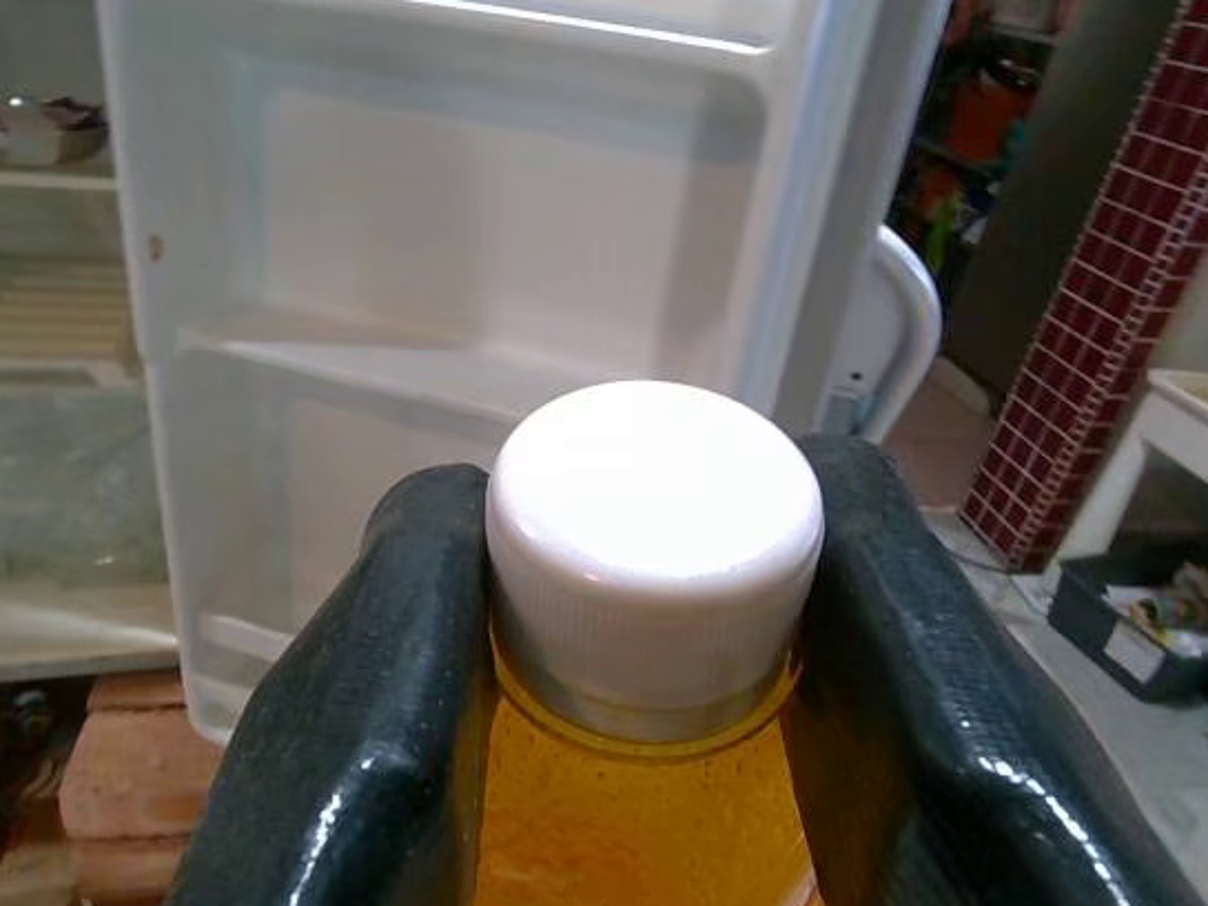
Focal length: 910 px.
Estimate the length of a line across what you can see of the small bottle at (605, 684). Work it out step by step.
True span ≈ 2.5 cm
Opposite edges: (504, 684), (792, 684)
Span in the image = 792 − 504 = 288 px
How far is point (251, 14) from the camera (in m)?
0.46
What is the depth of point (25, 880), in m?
0.85
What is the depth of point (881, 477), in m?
0.08
